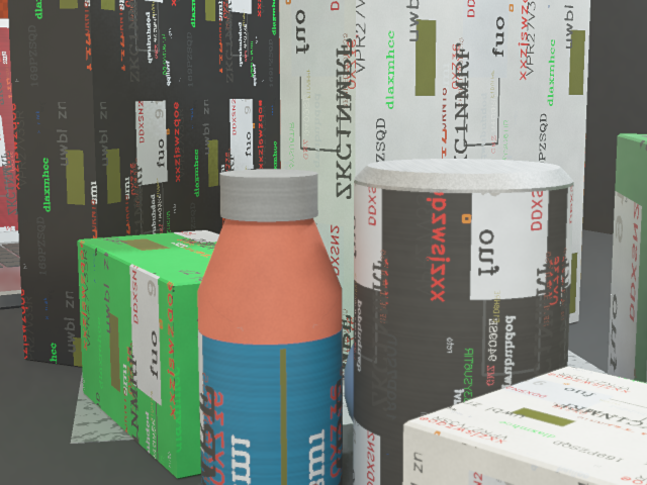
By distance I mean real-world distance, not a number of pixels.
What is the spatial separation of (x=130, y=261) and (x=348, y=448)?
0.12 metres

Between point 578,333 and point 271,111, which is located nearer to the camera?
point 578,333

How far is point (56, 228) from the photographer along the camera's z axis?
53.5 cm

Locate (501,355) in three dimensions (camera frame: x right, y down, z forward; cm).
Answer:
(5.0, 3.1, 28.7)

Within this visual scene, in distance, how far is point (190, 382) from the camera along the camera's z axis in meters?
0.38

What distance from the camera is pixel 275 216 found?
30.5 cm

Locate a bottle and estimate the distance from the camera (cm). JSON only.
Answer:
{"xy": [270, 338], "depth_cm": 30.3}

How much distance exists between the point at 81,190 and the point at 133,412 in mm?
144

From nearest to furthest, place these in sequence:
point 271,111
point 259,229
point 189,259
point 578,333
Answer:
point 259,229, point 189,259, point 578,333, point 271,111

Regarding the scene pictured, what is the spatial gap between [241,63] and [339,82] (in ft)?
0.53

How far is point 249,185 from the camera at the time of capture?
30.4 centimetres

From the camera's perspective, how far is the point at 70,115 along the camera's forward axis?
20.53 inches

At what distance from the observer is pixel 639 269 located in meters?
0.34

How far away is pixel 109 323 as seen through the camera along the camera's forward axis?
1.470ft

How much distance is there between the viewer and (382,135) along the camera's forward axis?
50.3 cm

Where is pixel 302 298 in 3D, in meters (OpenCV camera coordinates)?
(-0.006, 0.016, 0.304)

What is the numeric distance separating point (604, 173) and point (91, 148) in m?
0.71

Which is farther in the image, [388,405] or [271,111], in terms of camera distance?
[271,111]
